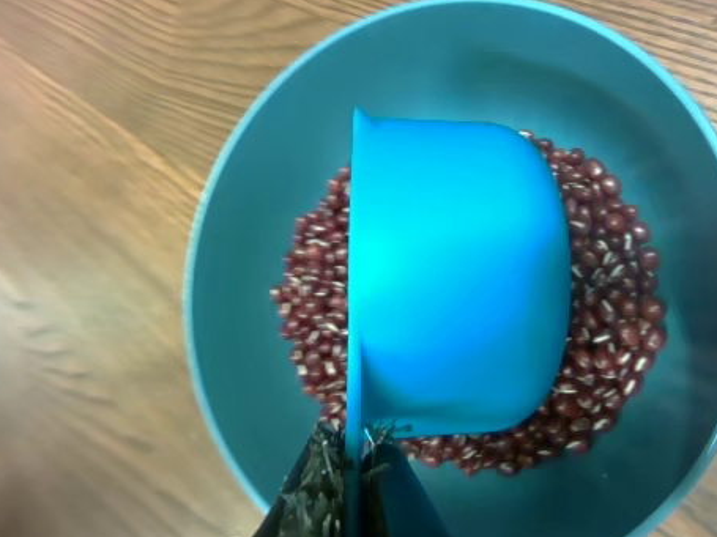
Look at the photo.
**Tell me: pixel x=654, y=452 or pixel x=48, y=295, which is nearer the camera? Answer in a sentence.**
In the comparison between pixel x=654, y=452 and pixel x=48, y=295, the closer to the camera is pixel x=654, y=452.

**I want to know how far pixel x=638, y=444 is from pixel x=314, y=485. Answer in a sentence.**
The distance of pixel x=638, y=444 from pixel x=314, y=485 is about 12.0cm.

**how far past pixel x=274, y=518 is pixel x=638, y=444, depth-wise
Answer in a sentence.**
The camera's distance to pixel x=638, y=444 is greater than its distance to pixel x=274, y=518 by 8.5cm.

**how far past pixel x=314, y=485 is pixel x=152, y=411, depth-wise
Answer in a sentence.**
The distance from the camera to pixel x=152, y=411 minus the distance to pixel x=314, y=485 comes out to 26.0cm.

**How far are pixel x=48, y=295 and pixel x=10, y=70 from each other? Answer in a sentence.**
A string stretched from pixel x=48, y=295 to pixel x=10, y=70 would measure 22.5cm.

